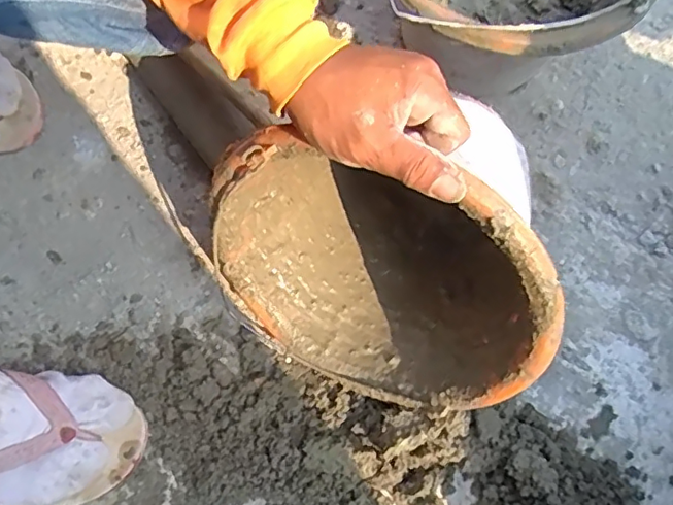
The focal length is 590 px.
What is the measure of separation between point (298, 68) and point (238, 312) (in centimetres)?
29.4

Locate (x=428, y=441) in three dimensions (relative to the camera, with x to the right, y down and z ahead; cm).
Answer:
(7.3, 15.1, 46.9)

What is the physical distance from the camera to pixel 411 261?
54.7 centimetres

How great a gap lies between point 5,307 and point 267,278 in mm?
249

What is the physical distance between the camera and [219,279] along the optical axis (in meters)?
0.553

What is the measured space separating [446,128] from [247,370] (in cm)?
30.2

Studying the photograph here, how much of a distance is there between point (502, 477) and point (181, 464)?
26.9 centimetres

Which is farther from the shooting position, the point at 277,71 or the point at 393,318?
the point at 393,318

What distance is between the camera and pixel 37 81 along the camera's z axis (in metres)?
0.626

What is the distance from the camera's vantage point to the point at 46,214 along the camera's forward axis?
57.5 centimetres

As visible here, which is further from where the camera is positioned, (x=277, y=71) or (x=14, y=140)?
(x=14, y=140)

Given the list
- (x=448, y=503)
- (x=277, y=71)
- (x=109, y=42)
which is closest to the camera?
(x=277, y=71)

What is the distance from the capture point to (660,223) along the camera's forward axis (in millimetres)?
591

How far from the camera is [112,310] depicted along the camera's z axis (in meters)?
0.539

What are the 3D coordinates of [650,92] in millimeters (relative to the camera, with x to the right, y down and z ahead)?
(343, -175, 641)

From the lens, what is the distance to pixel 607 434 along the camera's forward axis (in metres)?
0.519

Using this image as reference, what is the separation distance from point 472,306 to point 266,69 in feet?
0.931

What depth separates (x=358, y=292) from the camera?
538 mm

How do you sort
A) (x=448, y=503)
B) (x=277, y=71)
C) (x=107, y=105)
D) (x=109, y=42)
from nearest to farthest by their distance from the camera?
(x=277, y=71) → (x=109, y=42) → (x=448, y=503) → (x=107, y=105)

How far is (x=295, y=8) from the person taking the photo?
312 mm

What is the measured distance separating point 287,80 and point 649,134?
47.7 cm

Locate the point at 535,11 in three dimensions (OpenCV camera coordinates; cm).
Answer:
(18.7, -22.7, 55.3)

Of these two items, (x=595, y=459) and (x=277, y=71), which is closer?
(x=277, y=71)
